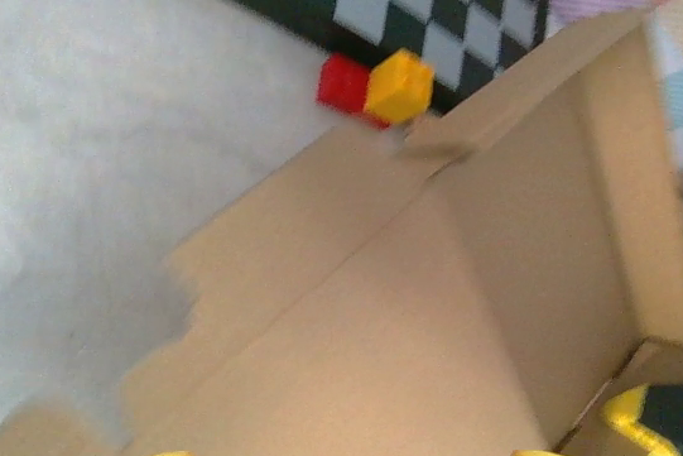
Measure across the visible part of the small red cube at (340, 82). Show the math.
True span: about 3.6 cm
Opposite edges: (320, 78), (367, 89)
Span in the image = sqrt((367 - 320)^2 + (89 - 78)^2) = 48 px
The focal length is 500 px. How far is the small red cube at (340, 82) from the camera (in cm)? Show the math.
Distance = focal length * true span / span in the image = 500 * 3.6 / 48 = 37.5 cm
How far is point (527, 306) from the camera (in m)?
0.338
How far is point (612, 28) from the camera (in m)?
0.272
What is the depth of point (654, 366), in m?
0.395
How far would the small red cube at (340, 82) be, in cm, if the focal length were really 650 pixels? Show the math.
Distance = focal length * true span / span in the image = 650 * 3.6 / 48 = 48.8 cm
